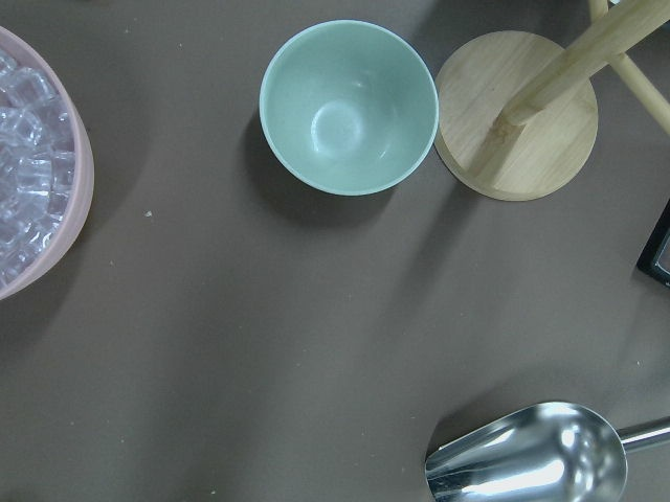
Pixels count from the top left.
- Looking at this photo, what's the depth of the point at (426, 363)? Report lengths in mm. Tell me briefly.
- 404 millimeters, roughly.
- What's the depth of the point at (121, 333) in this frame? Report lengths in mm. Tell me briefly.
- Roughly 385 millimeters.
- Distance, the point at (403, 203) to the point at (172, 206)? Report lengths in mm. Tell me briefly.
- That's roughly 193 millimeters.
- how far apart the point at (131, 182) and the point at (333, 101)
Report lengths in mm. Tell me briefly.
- Close to 179 millimeters.
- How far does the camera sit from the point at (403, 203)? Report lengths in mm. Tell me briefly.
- 413 millimeters.
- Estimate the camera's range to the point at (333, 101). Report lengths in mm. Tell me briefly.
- 405 millimeters, roughly.
